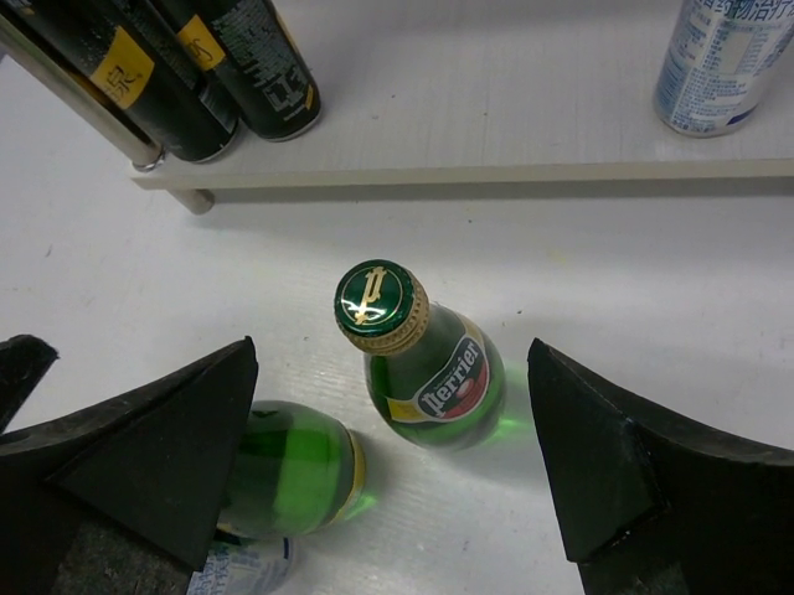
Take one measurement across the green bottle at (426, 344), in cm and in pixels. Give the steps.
Actual size ≈ 5.1 cm
Edges: (372, 399), (458, 313)
Apparent size = √((458 − 372)² + (399 − 313)²) = 122 px
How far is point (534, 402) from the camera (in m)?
0.142
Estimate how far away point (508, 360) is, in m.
0.313
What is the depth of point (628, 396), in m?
0.100
